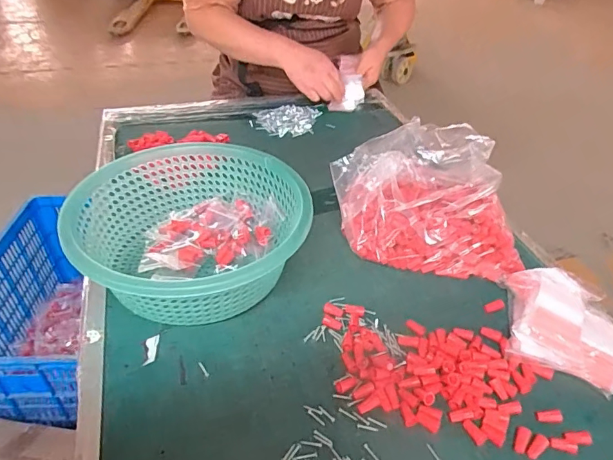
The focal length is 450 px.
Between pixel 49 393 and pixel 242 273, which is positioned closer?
pixel 242 273

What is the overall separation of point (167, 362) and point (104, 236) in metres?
0.194

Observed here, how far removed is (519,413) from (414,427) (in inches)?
4.25

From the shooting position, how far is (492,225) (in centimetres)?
61.8

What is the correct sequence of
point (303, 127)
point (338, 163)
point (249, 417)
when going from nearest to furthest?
point (249, 417)
point (338, 163)
point (303, 127)

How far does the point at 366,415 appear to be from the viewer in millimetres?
436

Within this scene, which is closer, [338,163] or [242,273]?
[242,273]

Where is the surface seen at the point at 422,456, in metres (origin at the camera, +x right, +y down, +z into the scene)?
(0.105, 0.204, 0.407)

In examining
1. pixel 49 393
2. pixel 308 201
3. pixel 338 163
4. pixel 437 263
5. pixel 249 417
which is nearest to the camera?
pixel 249 417

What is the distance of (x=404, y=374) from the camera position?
470 mm

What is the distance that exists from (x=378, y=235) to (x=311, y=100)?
480 mm

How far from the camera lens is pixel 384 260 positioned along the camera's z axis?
1.963 ft

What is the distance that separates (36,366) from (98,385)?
2.156 feet

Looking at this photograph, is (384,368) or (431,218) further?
(431,218)

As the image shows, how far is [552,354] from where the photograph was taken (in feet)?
1.568

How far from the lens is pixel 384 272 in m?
0.599

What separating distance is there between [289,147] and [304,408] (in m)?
0.557

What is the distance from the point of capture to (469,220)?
0.612 metres

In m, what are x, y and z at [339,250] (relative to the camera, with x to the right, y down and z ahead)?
(0.047, 0.030, 0.643)

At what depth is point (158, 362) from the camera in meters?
0.481

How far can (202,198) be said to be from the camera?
66.2 cm

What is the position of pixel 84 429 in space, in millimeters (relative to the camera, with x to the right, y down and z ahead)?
(-209, 188, 430)

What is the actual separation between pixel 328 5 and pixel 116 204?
699 millimetres
